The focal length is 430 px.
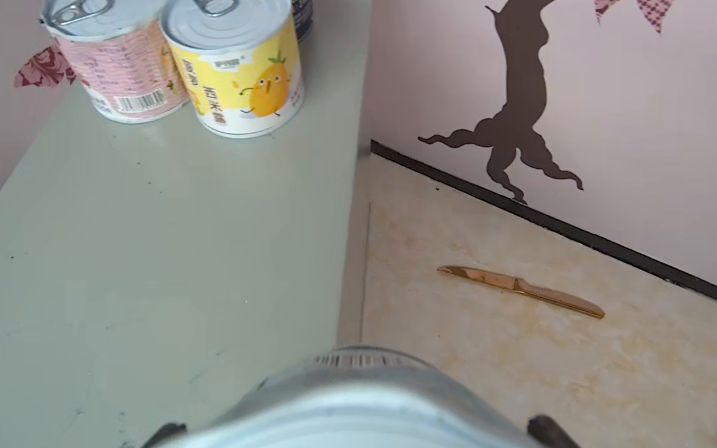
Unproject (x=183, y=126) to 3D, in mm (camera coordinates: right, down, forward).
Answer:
(-115, -60, 279)

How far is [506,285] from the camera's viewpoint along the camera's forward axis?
600 mm

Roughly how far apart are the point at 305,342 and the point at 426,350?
38.2 centimetres

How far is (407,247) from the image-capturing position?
63.5 cm

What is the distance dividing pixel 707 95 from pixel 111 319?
23.19 inches

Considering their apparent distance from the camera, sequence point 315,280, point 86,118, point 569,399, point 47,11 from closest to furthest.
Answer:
1. point 315,280
2. point 47,11
3. point 86,118
4. point 569,399

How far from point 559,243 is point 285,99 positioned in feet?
1.669

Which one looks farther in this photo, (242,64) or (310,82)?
(310,82)

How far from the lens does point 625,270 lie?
61.2 cm

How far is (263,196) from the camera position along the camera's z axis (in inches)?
9.79

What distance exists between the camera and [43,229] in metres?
0.240

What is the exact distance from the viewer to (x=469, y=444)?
0.074 meters

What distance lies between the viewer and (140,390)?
7.70 inches

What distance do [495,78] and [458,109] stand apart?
0.076 metres

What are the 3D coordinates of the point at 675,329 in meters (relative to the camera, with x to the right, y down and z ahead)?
(0.406, 0.124, 0.567)

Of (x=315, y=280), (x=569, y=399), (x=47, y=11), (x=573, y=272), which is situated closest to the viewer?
(x=315, y=280)

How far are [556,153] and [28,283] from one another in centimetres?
60.8

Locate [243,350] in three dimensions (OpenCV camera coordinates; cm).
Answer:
(-5.3, 5.3, 20.3)

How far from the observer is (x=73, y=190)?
9.98 inches

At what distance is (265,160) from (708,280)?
2.204ft

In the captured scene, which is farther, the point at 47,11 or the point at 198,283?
the point at 47,11

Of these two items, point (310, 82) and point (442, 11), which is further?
point (442, 11)

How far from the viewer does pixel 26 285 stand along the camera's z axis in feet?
0.731
